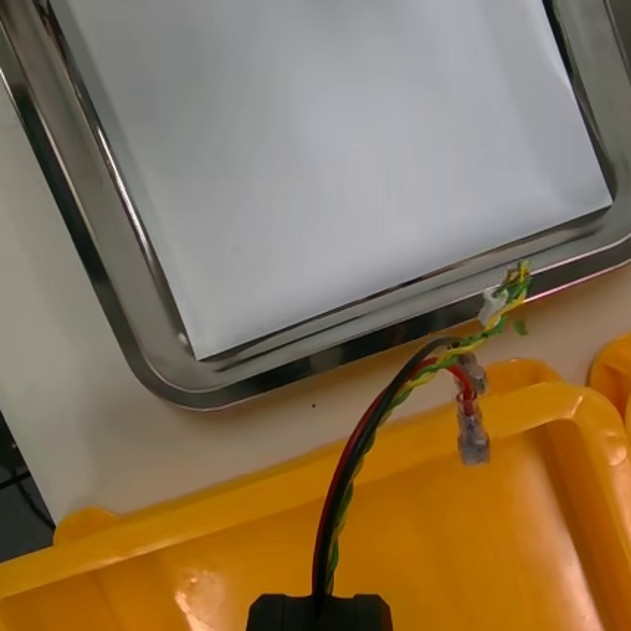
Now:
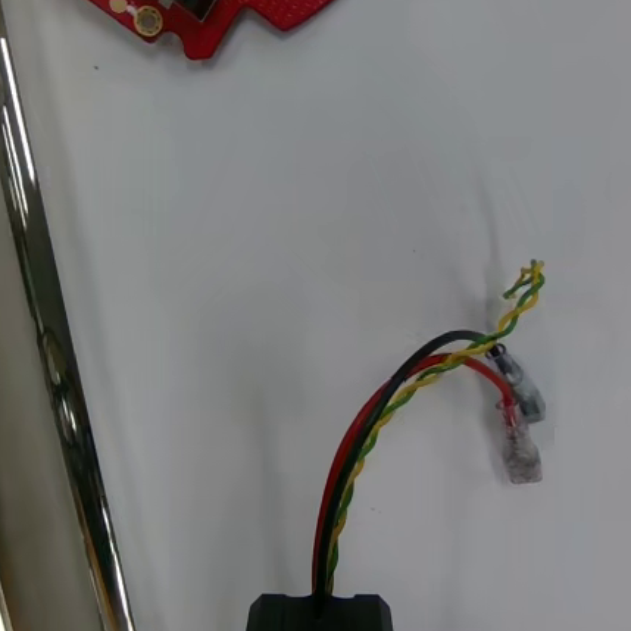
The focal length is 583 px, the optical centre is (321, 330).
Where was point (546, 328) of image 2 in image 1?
[307, 10]
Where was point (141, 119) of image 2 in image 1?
out of view
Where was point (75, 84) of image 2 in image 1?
out of view
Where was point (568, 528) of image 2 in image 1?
[350, 113]
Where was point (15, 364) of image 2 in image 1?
[64, 99]
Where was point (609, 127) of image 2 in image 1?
out of view
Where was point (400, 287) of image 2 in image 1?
[234, 12]
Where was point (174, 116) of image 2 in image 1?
out of view
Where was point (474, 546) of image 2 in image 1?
[307, 138]
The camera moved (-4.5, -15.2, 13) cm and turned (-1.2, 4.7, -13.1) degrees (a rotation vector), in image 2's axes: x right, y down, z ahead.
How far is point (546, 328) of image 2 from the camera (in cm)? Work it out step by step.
In image 1: (307, 10)
Lens distortion: small
Corrected for the turn = (307, 10) rotated by (1.2, -4.7, 13.1) degrees = (334, -6)
Parallax in y = -6 - 328 = -334 px
Pixels from centre = -6 - 330 = -336 px
Depth = (focal length · move down - pixels from centre · move ahead) / parallax = (583 · (-15.2) - (-336) · 13) / (-334) = (-8861.6 - (-4368)) / (-334) = -4493.6 / (-334) = 13.5 cm
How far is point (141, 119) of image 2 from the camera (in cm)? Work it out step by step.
In image 1: out of view, so can't triangulate
Estimated depth ≈ 13.2 cm
